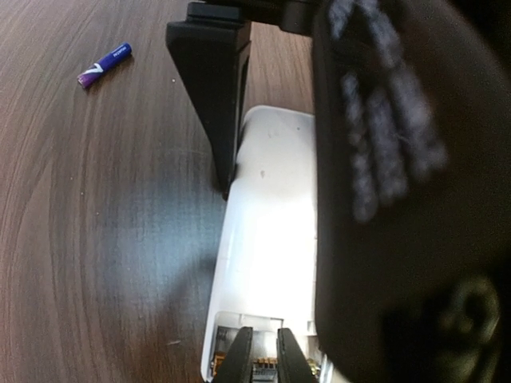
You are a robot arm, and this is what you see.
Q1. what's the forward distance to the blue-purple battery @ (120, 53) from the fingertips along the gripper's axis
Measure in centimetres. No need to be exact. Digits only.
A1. 11

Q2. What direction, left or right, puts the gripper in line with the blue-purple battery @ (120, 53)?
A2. left

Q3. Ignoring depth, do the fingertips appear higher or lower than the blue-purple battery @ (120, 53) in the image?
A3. lower

